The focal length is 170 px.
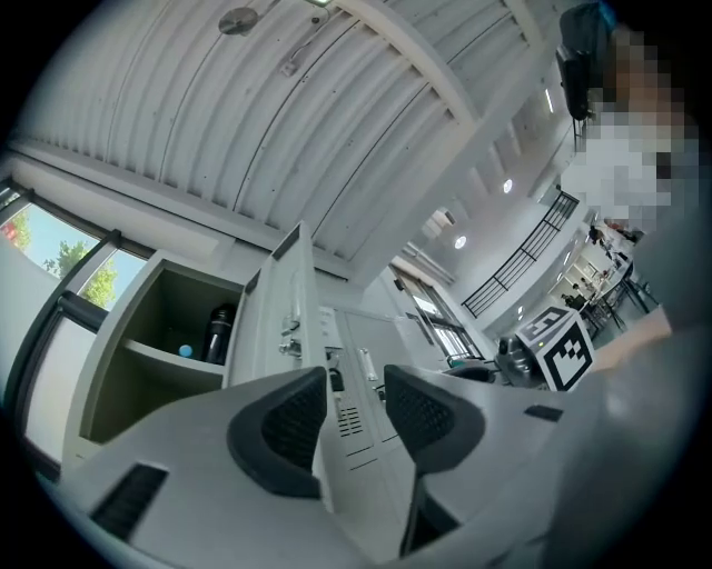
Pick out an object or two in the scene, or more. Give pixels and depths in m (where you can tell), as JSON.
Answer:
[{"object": "small blue ball", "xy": [184, 352]}, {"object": "dark bottle", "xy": [218, 332], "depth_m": 0.357}]

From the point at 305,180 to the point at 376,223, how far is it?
30.09 inches

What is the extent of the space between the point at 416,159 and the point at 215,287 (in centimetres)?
166.8

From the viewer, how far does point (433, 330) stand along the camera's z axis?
116.22 inches

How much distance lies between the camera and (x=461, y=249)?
587.3 centimetres

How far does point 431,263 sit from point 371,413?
5702 millimetres

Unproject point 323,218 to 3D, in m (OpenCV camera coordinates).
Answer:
(-0.276, -0.554, 1.422)

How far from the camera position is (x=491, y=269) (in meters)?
5.095

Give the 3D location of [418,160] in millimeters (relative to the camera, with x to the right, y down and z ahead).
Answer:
(571, -1068, 1248)

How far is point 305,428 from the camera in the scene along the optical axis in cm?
7.3

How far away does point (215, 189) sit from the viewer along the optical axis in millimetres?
977

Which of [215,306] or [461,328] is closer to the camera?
[215,306]

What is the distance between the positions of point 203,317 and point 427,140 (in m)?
1.875

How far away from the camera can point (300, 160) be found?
1.059m

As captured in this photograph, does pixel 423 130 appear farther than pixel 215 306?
Yes

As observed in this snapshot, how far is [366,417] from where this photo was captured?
0.337 m

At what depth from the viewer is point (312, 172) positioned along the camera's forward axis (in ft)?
3.746
